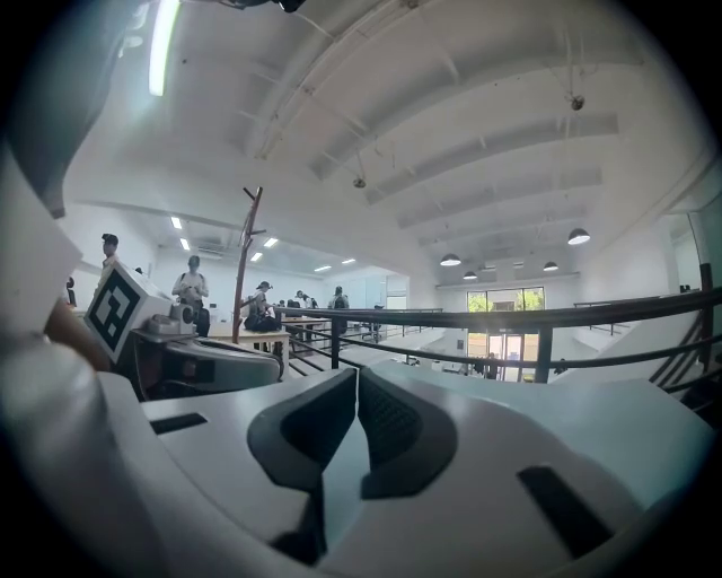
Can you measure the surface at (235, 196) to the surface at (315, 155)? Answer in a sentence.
The vector from the surface at (235, 196) to the surface at (315, 155) has a length of 164 cm.
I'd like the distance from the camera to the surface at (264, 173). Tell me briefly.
The surface at (264, 173) is at a depth of 249 cm.
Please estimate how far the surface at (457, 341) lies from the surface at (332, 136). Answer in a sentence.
From the surface at (457, 341) to the surface at (332, 136) it is 780 cm.
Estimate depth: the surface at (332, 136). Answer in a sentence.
The estimated depth of the surface at (332, 136) from the camera is 231 cm.
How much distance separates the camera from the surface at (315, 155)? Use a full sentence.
The distance between the camera and the surface at (315, 155) comes out to 271 cm.
